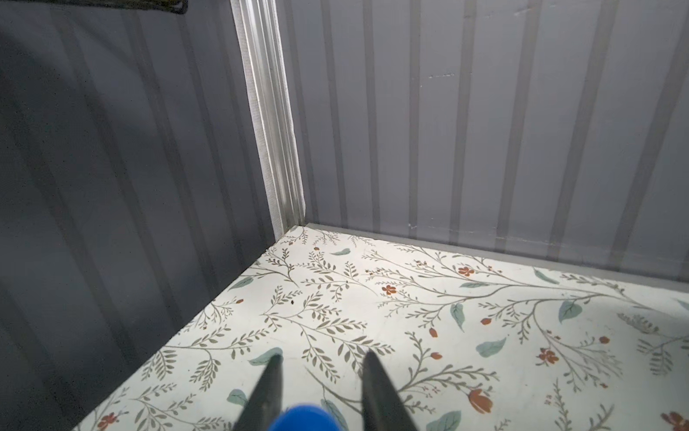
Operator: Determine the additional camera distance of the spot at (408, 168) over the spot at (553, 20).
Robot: 12.3 centimeters
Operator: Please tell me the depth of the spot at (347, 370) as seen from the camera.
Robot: 25.5 centimeters
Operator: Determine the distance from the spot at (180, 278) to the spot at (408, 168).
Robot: 32.6 centimeters
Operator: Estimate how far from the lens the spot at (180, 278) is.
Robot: 34.7 centimeters
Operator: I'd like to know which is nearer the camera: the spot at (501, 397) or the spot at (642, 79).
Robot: the spot at (501, 397)
